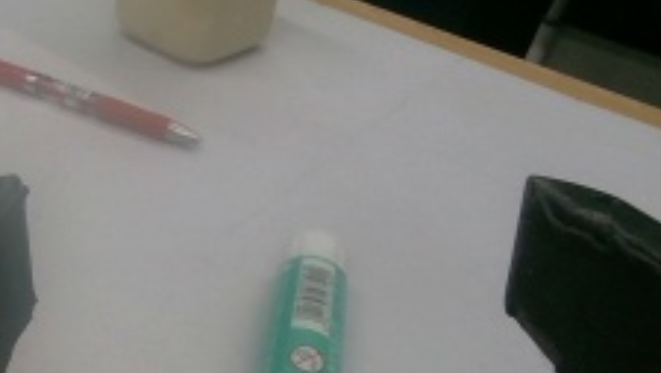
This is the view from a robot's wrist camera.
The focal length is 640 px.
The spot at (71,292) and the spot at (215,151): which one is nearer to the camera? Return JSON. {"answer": "spot at (71,292)"}
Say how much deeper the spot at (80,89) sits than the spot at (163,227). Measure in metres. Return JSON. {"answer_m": 0.060}
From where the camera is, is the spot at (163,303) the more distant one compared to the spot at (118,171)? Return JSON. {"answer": false}
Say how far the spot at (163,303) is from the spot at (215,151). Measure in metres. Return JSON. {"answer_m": 0.105}
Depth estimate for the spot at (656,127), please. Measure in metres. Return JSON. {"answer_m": 0.442}
